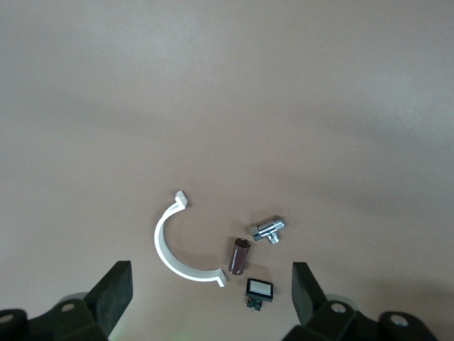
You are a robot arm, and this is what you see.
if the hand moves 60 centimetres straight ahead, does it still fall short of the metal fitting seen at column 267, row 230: no
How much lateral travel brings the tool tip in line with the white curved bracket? left by 9.6 centimetres
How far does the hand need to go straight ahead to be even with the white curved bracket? about 34.8 centimetres
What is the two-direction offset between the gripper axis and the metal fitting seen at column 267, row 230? right by 7.5 centimetres and down by 6.2 centimetres
